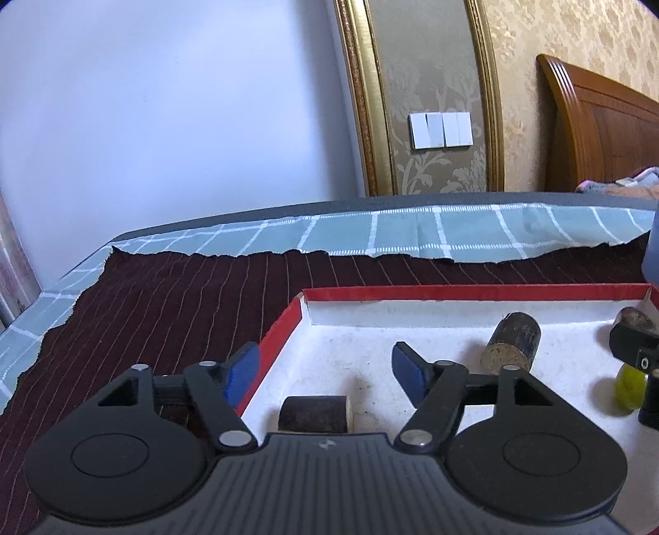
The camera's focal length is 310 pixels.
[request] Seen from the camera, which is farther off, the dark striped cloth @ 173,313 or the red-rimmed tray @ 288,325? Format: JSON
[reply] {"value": "dark striped cloth"}
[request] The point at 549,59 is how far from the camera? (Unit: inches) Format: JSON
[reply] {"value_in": 22.9}
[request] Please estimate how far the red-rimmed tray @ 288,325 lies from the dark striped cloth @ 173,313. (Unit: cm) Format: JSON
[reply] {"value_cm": 16.1}
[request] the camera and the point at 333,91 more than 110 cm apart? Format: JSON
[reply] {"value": false}
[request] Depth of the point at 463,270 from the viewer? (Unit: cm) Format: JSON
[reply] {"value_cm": 28.4}
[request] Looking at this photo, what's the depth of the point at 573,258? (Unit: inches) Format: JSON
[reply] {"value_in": 10.0}
